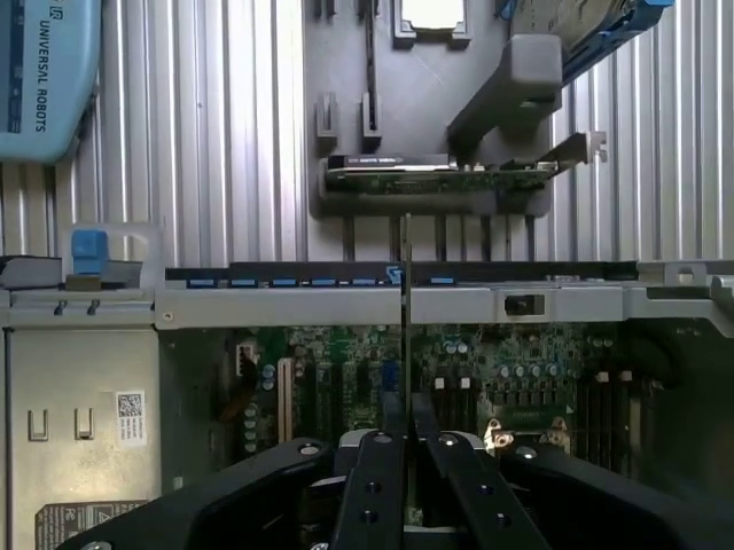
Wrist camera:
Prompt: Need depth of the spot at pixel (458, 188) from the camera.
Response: around 34.7 cm

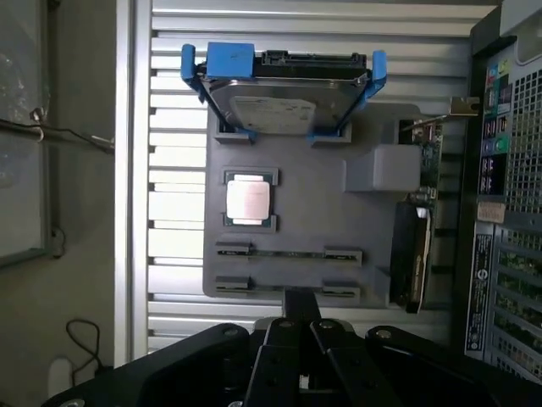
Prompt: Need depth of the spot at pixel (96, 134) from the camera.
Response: around 120.8 cm

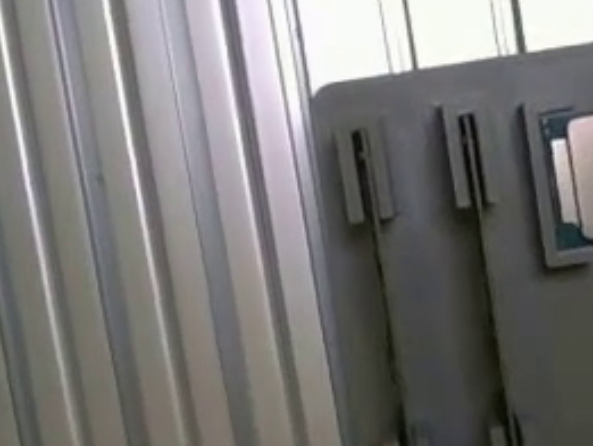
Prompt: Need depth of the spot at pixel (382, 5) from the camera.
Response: around 32.8 cm

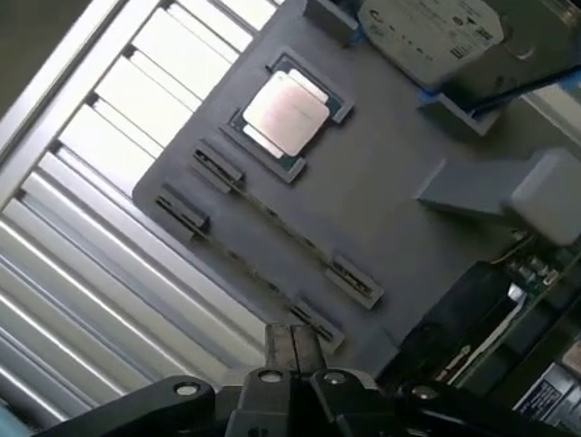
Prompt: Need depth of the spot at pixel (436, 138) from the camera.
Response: around 33.2 cm

